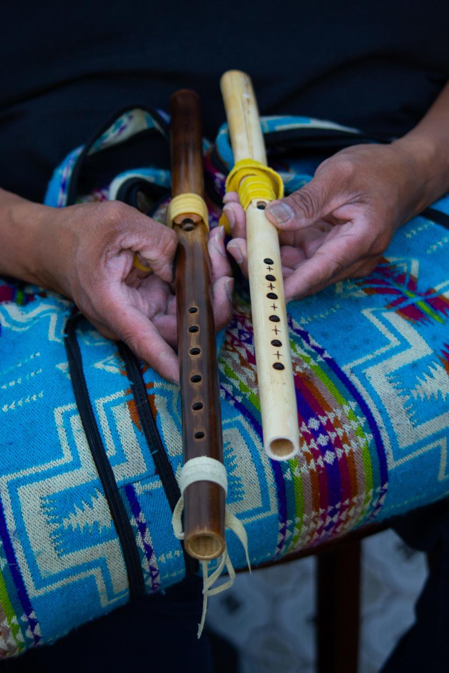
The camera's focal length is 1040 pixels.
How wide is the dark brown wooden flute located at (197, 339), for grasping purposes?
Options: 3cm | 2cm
3cm
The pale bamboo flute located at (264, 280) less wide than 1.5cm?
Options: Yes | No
No
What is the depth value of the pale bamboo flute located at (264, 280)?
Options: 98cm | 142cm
98cm
